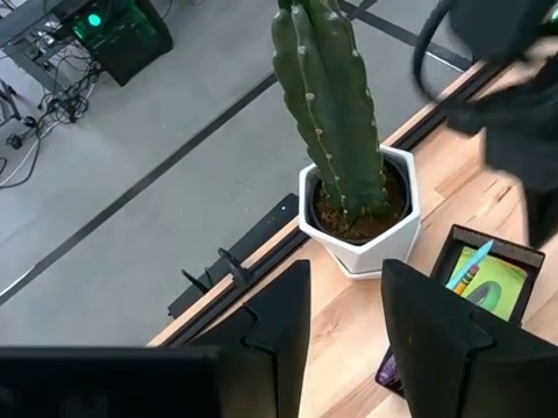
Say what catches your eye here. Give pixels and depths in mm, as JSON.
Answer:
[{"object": "cactus", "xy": [329, 99], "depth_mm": 277}]

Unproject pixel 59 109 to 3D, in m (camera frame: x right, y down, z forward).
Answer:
(-1.523, -0.695, 2.767)

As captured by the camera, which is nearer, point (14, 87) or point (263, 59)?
point (263, 59)

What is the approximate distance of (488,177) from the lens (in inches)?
19.73

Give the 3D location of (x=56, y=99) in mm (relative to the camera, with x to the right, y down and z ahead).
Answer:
(-1516, -752, 2713)

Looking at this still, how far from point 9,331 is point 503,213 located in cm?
222.3

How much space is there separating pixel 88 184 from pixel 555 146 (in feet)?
7.943

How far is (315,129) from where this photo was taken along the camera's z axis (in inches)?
11.52

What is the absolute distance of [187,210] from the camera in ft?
6.171

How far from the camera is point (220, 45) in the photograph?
245.1 cm

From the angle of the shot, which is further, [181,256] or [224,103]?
[224,103]

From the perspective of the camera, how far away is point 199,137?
83.11 inches

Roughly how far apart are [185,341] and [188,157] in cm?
163.1

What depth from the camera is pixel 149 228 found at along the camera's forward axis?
1.919m

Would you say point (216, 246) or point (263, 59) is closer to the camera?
point (216, 246)

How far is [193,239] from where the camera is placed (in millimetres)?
1778

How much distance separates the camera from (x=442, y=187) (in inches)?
20.43

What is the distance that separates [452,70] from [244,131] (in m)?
1.060
